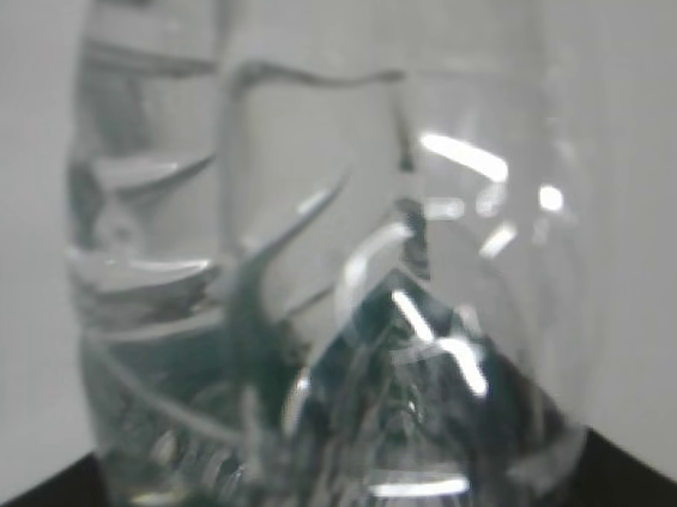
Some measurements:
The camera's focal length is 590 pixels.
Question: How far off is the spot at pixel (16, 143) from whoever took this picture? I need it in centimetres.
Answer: Roughly 26.0 cm.

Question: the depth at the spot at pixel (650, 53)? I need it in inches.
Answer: Roughly 13.1 in.

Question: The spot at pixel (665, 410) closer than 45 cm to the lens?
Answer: Yes.

